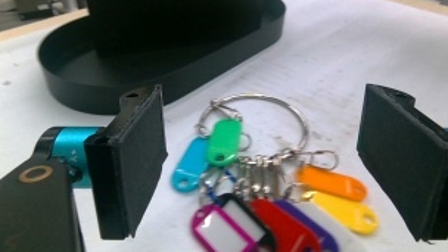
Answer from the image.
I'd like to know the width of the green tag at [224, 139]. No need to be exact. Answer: 20 mm
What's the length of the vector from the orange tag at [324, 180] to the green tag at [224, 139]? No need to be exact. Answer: 74 mm
